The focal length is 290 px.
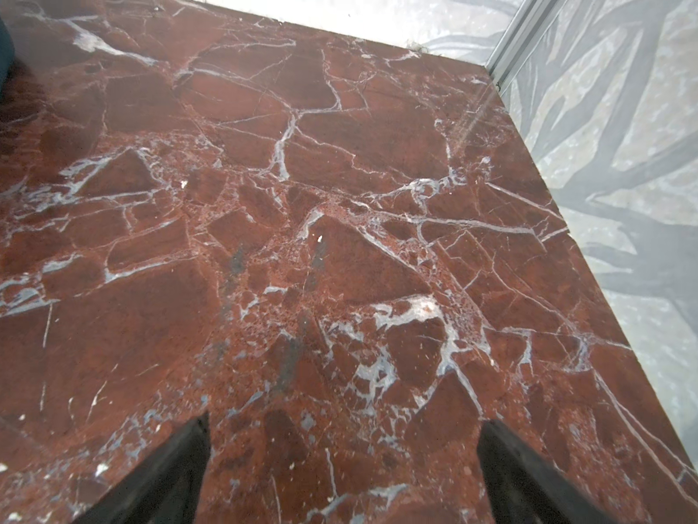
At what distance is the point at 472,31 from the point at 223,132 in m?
0.386

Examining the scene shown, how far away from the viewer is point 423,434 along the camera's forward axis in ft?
0.556

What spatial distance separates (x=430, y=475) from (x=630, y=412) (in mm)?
162

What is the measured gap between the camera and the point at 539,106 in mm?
406

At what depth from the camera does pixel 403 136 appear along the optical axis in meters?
0.295

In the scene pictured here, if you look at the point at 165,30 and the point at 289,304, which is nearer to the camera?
the point at 289,304

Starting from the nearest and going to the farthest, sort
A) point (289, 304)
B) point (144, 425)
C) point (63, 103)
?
point (144, 425), point (289, 304), point (63, 103)

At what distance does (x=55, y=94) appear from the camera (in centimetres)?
21.1

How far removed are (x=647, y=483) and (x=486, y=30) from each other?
48.9 cm

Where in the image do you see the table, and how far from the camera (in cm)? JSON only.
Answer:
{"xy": [340, 227], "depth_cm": 22.3}

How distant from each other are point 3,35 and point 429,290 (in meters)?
0.343

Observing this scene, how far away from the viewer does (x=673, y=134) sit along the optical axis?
0.909 ft

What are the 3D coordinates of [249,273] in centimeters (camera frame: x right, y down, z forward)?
(-6.4, 0.7, 18.7)

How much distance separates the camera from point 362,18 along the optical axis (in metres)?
0.388

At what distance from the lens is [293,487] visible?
142 mm

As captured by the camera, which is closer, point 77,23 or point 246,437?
point 246,437

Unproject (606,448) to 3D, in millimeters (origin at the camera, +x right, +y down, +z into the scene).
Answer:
(166, 113, 195)

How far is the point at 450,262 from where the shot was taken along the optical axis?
0.771 feet
